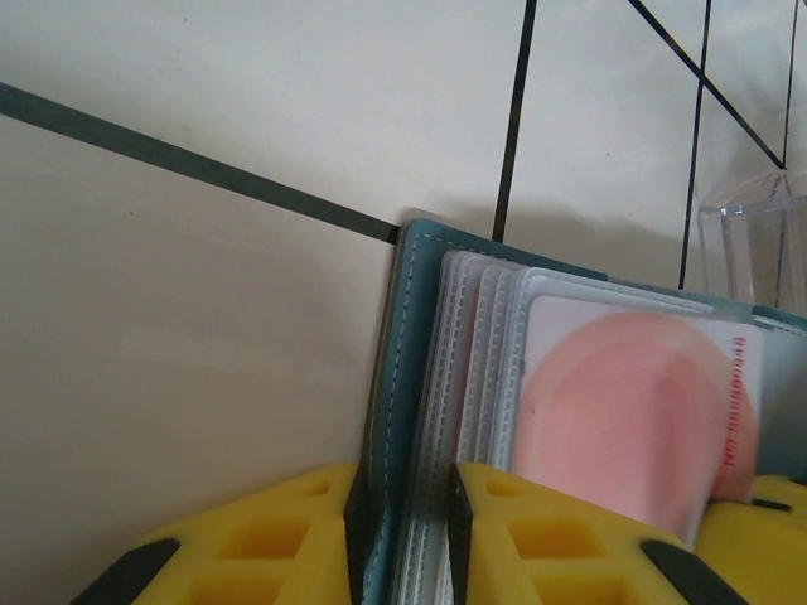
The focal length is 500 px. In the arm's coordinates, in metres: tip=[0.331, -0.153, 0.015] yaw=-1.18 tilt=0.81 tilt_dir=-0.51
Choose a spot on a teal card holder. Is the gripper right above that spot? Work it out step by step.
Teal card holder: pixel (406, 380)
Going straight down, the gripper lands at: (408, 487)
Offset right in the image ≈ 0.003 m
Offset up in the image ≈ 0.019 m
Image right, in the arm's axes = (cos(yaw), sin(yaw)) = (cos(-1.18), sin(-1.18)) = (0.381, -0.925)
Image up, in the arm's axes = (-sin(yaw), cos(yaw)) = (0.925, 0.381)
Move = offset right * image right + offset up * image up = 0.003 * (0.381, -0.925) + 0.019 * (0.925, 0.381) = (0.019, 0.004) m
Target = tip + move = (0.331, -0.153) + (0.019, 0.004) = (0.350, -0.149) m
Length of the move = sqrt(0.019^2 + 0.004^2) = 0.019 m
Lined up (within 0.02 m)? 0.019 < 0.02, so yes
